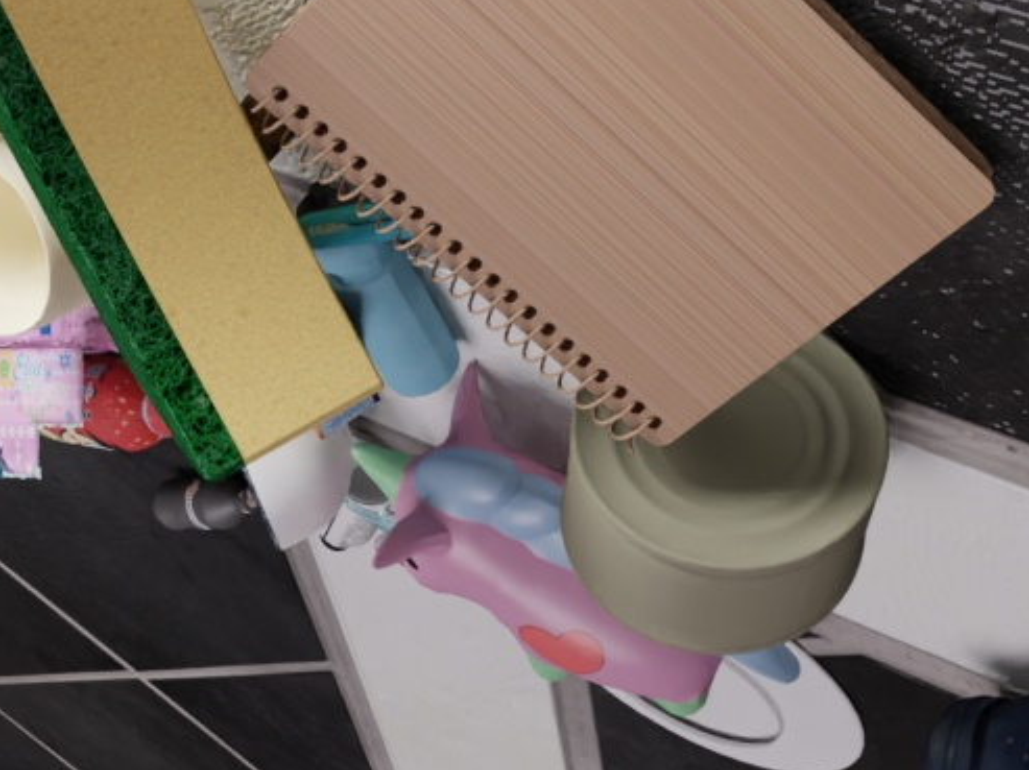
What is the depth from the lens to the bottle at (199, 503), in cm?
128.4
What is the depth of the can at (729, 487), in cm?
78.7
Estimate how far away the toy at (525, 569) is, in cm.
96.8
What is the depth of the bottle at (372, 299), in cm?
91.1
